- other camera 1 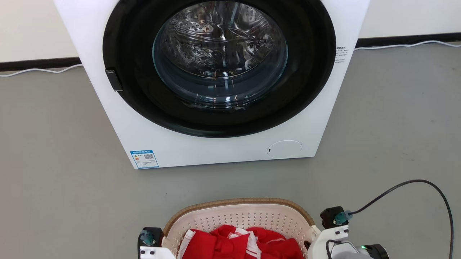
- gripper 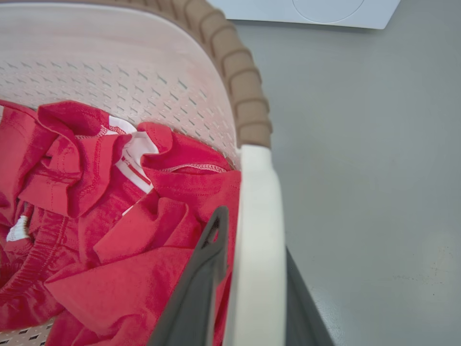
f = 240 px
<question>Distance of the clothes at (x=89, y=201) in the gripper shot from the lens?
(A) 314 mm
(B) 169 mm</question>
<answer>(B) 169 mm</answer>
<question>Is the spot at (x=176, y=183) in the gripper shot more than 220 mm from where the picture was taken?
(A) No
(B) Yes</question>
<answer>(A) No</answer>
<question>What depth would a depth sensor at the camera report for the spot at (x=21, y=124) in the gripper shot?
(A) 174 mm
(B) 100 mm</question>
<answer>(A) 174 mm</answer>
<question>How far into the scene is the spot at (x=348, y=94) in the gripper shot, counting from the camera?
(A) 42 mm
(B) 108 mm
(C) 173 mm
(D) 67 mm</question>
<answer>(C) 173 mm</answer>
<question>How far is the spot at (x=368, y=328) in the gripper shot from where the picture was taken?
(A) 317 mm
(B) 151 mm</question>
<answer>(B) 151 mm</answer>
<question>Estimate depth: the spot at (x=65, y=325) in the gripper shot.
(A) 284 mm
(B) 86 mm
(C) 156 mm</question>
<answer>(C) 156 mm</answer>
